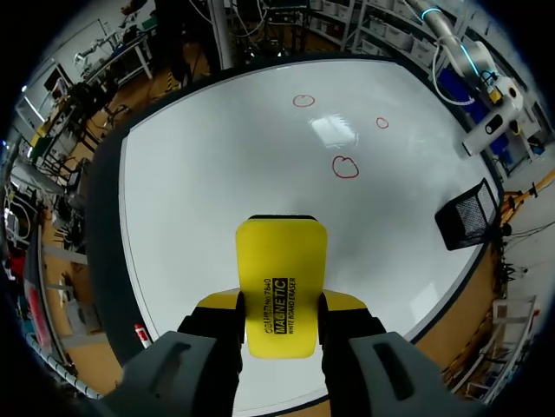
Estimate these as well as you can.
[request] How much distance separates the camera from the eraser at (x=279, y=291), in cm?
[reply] Approximately 9.3 centimetres.
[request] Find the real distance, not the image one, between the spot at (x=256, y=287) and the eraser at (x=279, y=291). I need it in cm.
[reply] approx 1.3 centimetres
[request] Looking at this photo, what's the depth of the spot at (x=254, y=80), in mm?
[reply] About 312 millimetres from the camera.
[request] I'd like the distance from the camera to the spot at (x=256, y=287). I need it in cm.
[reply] About 9.3 centimetres from the camera.
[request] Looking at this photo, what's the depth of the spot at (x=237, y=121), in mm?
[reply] I'd estimate 271 millimetres.
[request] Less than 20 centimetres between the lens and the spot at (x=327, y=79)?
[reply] no
